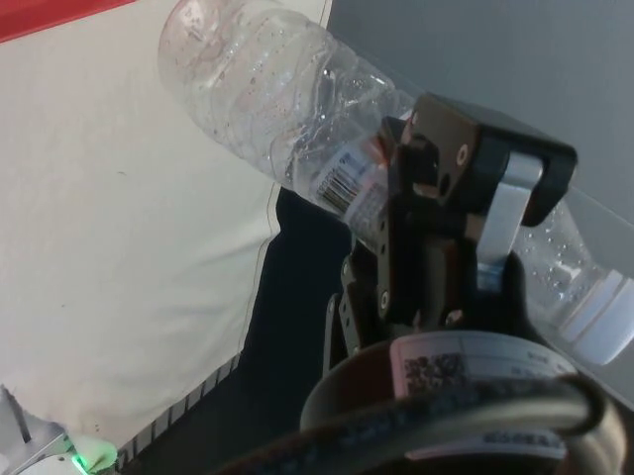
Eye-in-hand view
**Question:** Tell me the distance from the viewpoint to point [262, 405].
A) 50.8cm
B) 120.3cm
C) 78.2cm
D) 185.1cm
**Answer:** B)

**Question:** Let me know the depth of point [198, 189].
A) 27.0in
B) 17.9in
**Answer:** A)

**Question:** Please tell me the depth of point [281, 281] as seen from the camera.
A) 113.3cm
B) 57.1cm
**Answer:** A)

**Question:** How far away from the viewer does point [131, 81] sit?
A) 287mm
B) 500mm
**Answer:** B)

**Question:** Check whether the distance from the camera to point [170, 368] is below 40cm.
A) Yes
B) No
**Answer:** B)

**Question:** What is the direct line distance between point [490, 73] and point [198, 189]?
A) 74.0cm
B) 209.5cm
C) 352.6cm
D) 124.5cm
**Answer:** A)

